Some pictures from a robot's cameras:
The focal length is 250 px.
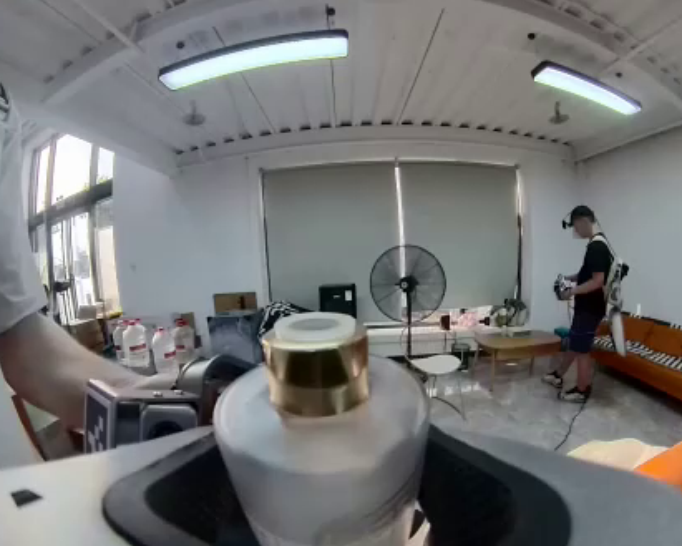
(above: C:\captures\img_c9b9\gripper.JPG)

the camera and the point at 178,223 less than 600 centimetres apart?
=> yep
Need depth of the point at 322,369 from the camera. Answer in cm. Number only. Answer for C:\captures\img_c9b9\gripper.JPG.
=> 6
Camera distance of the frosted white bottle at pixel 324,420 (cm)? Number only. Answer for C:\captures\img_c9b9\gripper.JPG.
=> 6
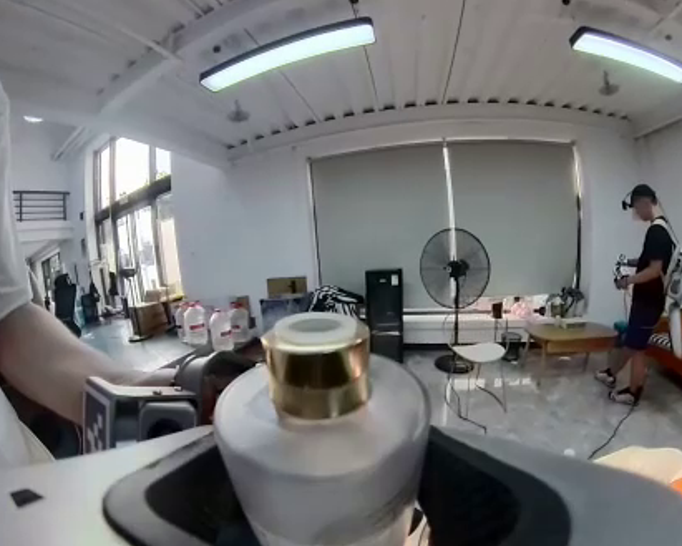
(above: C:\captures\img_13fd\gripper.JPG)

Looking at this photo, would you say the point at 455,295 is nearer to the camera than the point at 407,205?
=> yep
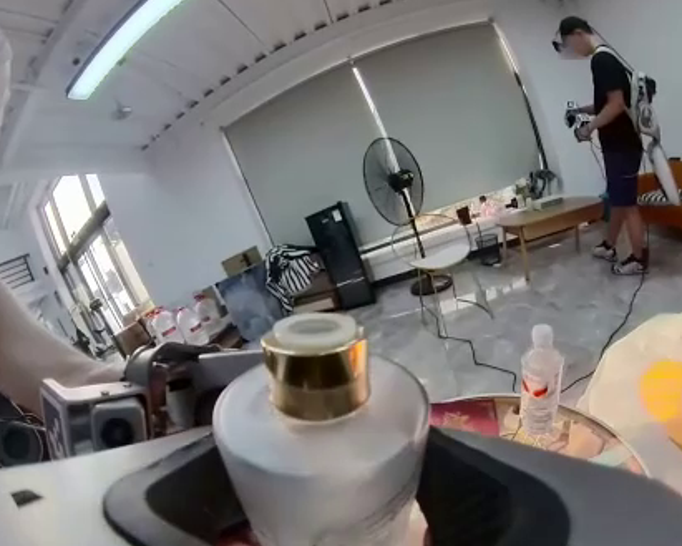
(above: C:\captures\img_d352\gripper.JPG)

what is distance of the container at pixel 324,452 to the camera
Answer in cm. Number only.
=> 6
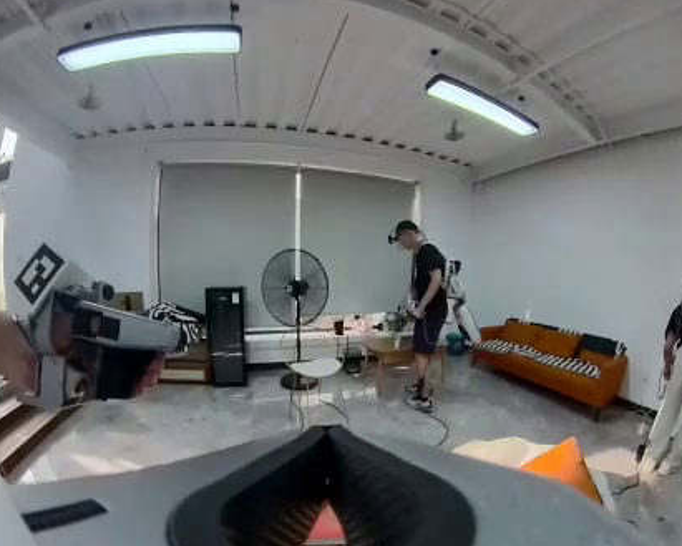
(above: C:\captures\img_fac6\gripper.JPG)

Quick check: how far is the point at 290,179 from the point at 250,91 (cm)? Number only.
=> 124
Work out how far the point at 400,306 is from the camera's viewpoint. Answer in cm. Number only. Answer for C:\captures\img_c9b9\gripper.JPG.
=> 289
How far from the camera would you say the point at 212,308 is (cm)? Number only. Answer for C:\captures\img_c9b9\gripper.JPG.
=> 311
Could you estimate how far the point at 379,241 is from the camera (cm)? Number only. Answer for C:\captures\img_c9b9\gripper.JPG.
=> 322
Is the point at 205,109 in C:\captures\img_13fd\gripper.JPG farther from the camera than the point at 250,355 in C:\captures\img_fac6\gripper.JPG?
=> nope
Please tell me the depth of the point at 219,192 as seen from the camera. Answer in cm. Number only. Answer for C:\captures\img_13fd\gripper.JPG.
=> 356
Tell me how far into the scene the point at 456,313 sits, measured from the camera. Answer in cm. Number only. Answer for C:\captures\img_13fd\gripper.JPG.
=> 252
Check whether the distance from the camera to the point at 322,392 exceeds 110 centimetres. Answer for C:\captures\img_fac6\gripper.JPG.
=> yep
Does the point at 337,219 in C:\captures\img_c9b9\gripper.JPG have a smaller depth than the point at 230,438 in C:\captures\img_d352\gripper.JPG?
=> nope
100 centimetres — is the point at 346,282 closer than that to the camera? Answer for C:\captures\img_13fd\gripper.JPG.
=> nope
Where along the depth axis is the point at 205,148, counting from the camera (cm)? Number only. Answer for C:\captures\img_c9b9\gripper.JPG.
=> 297
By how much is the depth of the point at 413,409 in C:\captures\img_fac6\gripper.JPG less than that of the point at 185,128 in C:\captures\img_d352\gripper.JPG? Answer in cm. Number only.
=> 67
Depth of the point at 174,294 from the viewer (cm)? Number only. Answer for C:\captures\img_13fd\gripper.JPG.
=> 399
